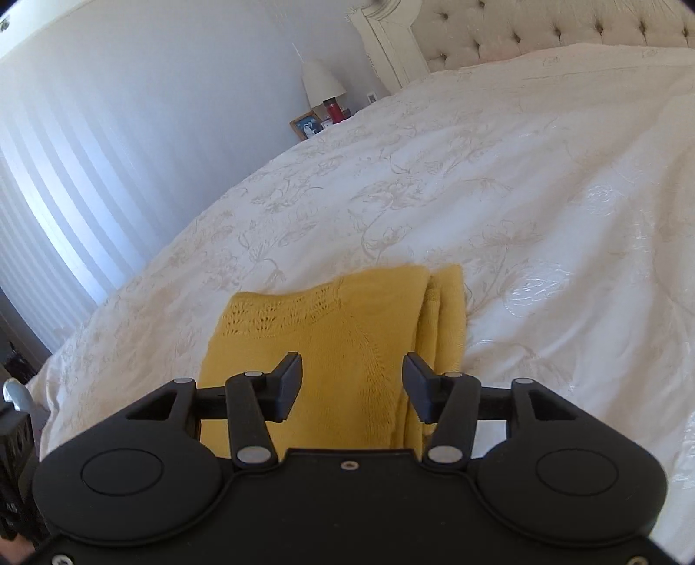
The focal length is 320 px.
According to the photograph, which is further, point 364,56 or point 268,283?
point 364,56

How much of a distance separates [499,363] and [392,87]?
1.48 m

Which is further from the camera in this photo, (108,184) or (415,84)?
(108,184)

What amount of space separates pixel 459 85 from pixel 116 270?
158.6cm

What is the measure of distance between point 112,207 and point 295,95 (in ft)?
3.83

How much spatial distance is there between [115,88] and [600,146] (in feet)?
5.95

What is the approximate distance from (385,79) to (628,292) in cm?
148.6

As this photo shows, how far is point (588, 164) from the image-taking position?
0.28 meters

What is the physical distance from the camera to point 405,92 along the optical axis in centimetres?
90.3

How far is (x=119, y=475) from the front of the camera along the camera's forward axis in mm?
41

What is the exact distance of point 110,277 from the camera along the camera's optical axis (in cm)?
124.4

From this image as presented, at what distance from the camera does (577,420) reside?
61 mm

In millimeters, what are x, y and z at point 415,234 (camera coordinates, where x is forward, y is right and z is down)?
(346, 68, -56)

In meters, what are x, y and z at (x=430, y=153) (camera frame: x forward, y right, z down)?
(0.456, 0.119, -0.201)

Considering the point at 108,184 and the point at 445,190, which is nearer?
the point at 445,190

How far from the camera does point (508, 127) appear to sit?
1.302 ft

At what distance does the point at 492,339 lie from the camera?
0.21m

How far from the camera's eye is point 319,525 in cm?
4.0

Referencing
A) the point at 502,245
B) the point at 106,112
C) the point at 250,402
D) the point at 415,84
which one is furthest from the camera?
the point at 106,112

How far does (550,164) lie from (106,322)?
928 millimetres

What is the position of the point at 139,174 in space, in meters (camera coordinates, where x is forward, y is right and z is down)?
(1.241, -1.012, -0.529)

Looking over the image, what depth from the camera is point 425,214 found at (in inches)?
14.29

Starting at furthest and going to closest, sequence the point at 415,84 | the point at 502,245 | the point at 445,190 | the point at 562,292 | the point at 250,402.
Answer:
the point at 415,84 > the point at 445,190 > the point at 502,245 > the point at 562,292 > the point at 250,402
